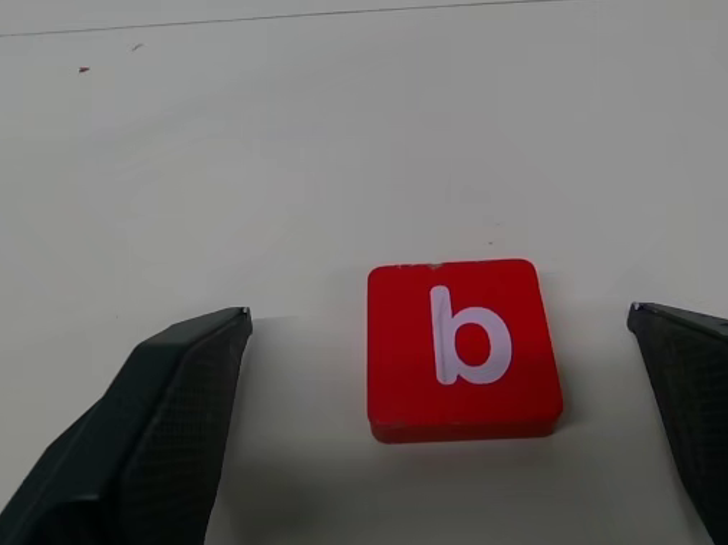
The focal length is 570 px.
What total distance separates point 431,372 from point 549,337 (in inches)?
0.85

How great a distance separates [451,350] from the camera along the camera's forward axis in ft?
0.32

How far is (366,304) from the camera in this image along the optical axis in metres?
0.11

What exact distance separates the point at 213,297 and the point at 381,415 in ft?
0.15

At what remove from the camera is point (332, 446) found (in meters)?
0.10

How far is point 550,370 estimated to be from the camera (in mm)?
94

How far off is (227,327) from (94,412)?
0.084 feet

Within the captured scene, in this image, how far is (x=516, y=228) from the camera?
12.3 cm

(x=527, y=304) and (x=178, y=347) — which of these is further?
(x=527, y=304)

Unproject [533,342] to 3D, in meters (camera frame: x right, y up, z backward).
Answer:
(0.029, -0.012, -0.097)

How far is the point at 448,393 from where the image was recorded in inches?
3.67

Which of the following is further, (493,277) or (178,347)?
(493,277)

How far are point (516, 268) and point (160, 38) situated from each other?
13.6 centimetres

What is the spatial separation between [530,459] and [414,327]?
30 millimetres

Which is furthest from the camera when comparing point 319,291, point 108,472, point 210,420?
point 319,291

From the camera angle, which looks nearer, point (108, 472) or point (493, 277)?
point (108, 472)

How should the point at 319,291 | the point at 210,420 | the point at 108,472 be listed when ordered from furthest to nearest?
the point at 319,291, the point at 210,420, the point at 108,472

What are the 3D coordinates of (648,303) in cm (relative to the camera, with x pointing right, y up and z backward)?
(5.2, -0.6, -10.2)

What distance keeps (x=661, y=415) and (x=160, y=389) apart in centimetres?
8.1

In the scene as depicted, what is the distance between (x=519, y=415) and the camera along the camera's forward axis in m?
0.09

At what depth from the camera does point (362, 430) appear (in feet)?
0.33

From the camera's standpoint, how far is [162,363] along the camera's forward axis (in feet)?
0.23

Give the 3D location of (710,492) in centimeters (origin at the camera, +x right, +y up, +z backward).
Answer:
(4.8, -3.0, -7.6)
